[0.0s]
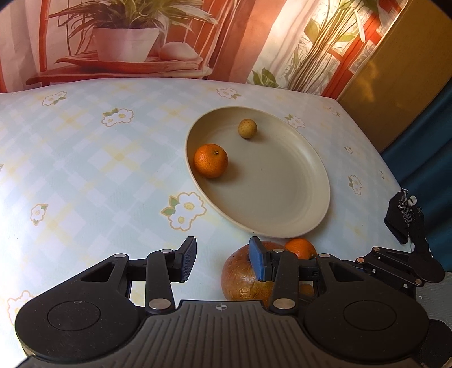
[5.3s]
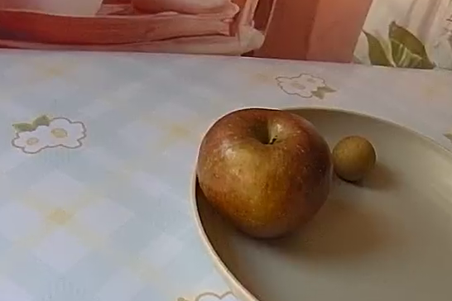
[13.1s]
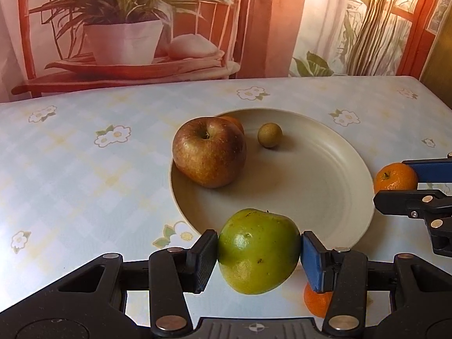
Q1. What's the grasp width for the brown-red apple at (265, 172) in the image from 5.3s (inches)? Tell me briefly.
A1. 2.6 inches or so.

